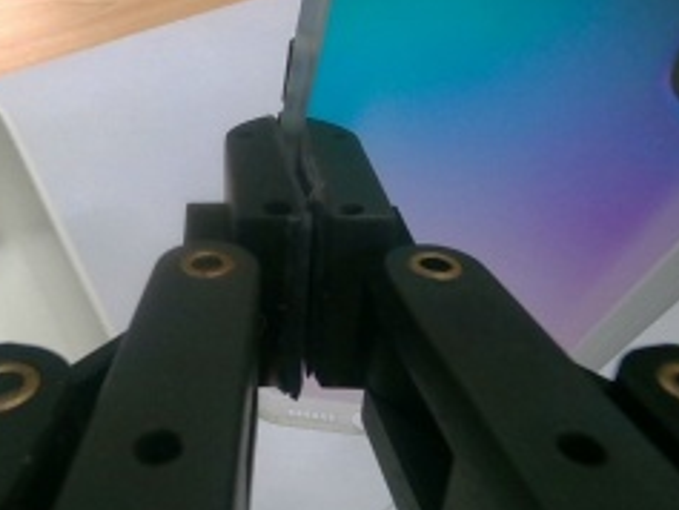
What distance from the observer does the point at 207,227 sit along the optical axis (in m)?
0.094

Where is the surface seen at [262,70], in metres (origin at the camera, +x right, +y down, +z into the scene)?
(-0.050, -0.117, 0.386)

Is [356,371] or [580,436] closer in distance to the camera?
[580,436]

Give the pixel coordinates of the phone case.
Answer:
(522,98)

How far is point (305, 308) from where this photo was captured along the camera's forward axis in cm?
9.1

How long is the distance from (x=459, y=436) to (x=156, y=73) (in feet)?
1.131

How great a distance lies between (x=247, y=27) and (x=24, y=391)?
0.382 meters

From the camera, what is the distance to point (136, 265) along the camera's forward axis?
0.295 meters

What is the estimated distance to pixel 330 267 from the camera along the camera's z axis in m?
0.087

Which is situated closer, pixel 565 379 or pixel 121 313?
pixel 565 379

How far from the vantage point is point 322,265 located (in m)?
0.088

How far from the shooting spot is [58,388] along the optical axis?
59mm

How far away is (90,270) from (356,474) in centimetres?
15.4

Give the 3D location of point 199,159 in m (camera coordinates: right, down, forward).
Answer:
(-0.079, -0.054, 0.339)

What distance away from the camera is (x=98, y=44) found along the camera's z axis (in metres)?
0.384

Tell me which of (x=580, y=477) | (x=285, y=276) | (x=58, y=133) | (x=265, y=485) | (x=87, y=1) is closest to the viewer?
(x=580, y=477)

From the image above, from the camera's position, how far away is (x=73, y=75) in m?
0.340
